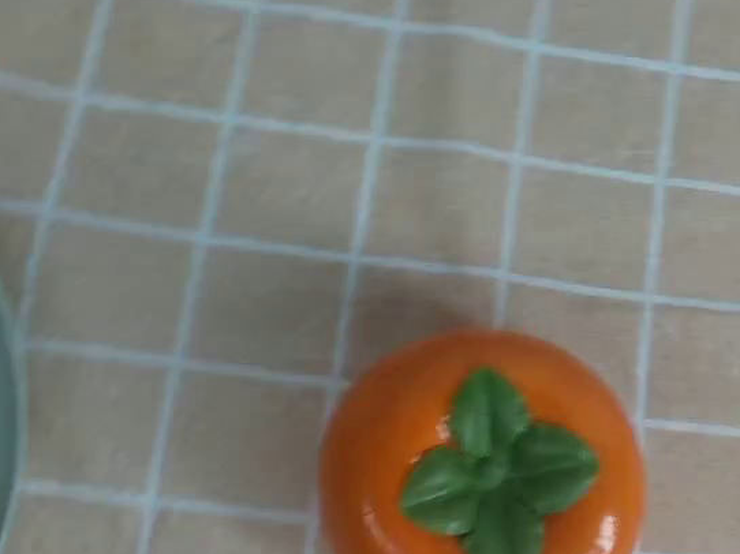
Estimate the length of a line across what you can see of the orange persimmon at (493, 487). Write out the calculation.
Real size ≈ 8.4 cm
Opposite edges: (320, 487), (645, 487)
Size in pixels = 645 − 320 = 325 px
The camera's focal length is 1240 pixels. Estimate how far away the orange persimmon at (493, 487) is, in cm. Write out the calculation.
Distance = focal length × real size / size in pixels = 1240 × 8.4 / 325 = 32.0 cm
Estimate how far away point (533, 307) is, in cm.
38.4
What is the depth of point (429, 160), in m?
0.397
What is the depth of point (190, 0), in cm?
40.8
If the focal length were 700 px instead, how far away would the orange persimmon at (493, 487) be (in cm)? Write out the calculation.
Distance = focal length × real size / size in pixels = 700 × 8.4 / 325 = 18.1 cm
